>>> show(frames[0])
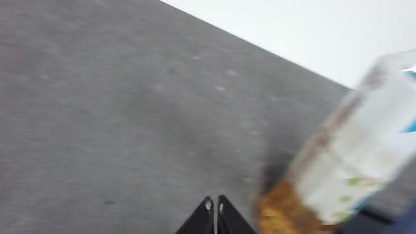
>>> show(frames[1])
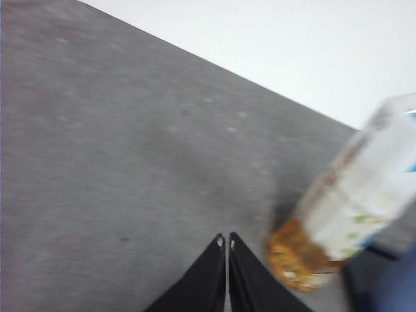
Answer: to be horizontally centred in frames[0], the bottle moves left.
